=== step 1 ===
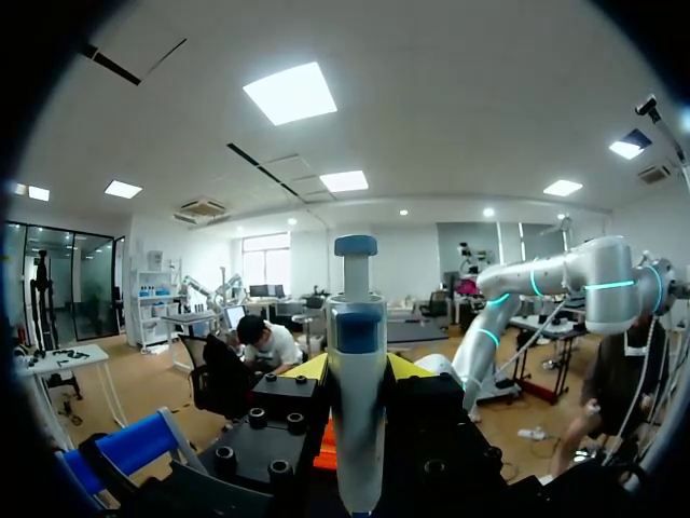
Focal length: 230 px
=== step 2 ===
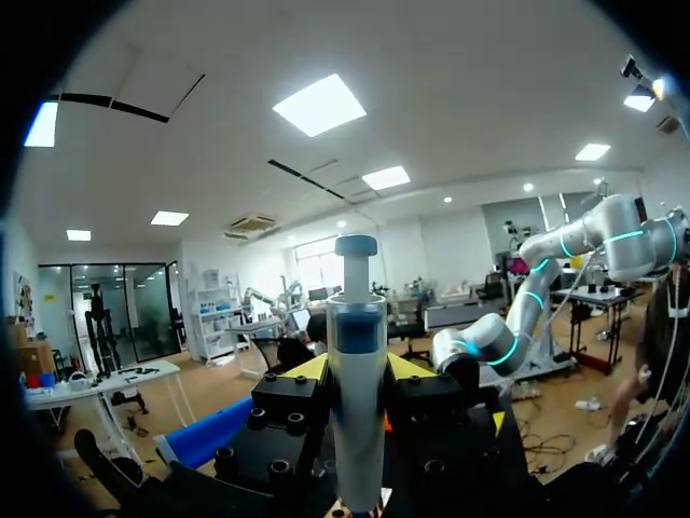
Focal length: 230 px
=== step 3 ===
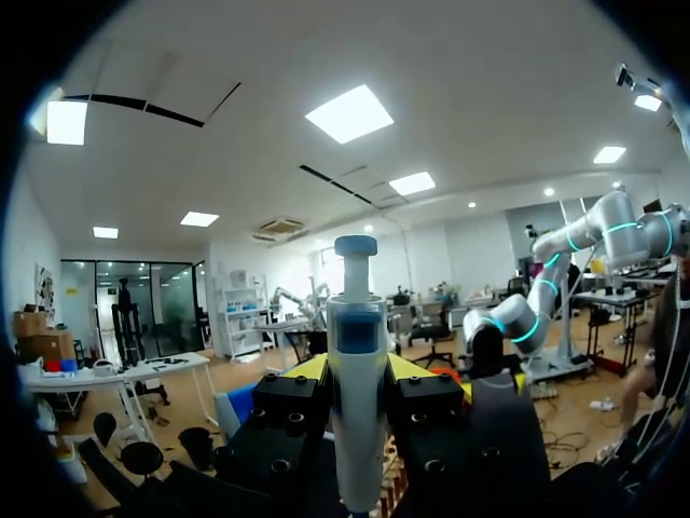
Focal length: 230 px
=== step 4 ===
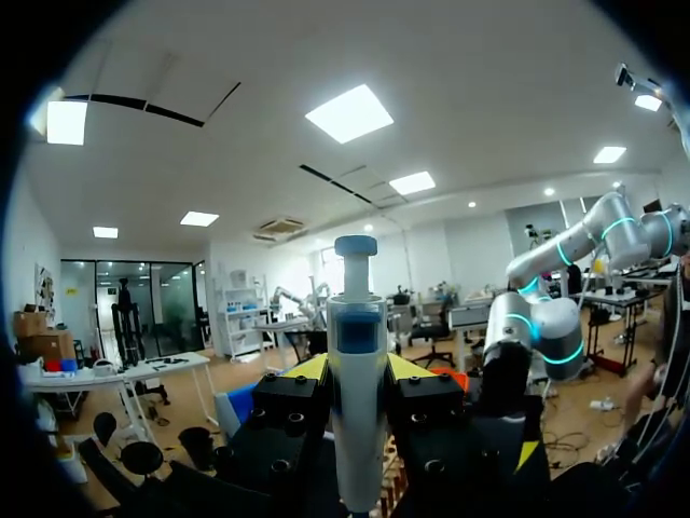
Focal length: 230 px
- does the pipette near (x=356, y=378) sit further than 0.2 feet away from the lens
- Yes
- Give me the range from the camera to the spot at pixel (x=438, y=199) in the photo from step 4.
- Around 12.3 feet.
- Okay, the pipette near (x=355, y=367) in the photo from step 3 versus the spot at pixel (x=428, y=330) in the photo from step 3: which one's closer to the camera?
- The pipette near (x=355, y=367) in the photo from step 3 sits closer.
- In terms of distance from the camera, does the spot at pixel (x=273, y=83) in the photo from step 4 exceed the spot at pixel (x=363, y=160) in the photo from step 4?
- No
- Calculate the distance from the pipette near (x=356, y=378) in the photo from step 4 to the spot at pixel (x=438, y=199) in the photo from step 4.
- Around 13.6 feet, point to point.
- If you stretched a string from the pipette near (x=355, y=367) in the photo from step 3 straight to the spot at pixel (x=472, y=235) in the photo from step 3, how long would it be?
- My estimate is 18.5 feet.
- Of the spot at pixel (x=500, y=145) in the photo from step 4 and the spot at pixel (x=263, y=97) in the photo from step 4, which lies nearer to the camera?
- I'd say the spot at pixel (x=263, y=97) in the photo from step 4.
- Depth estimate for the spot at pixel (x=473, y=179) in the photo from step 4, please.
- I'd estimate 10.4 feet.
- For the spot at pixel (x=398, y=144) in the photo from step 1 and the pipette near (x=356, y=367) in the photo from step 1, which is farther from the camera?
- Farther: the spot at pixel (x=398, y=144) in the photo from step 1
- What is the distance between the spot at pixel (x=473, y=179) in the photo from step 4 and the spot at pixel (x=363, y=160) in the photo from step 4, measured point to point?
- approx 6.4 feet
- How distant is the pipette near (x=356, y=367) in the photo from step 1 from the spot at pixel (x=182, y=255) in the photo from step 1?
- That's roughly 18.3 feet.
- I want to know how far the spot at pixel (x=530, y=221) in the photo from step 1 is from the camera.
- Looks like 15.2 feet.
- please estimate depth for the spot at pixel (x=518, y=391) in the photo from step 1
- That's 5.3 feet.
